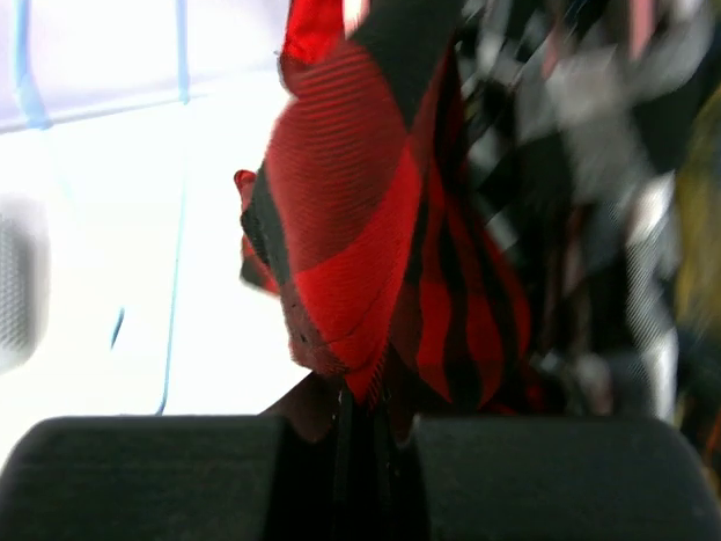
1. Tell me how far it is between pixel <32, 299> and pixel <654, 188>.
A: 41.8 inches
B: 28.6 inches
B
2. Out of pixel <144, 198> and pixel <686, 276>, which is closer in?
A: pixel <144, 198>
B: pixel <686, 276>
B
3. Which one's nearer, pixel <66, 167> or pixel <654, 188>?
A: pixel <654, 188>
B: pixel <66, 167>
A
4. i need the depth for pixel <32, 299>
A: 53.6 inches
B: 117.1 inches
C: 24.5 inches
C
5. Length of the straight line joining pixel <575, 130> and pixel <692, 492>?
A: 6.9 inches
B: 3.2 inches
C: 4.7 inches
A
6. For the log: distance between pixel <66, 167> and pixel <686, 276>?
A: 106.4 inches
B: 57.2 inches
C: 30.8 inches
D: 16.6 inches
C
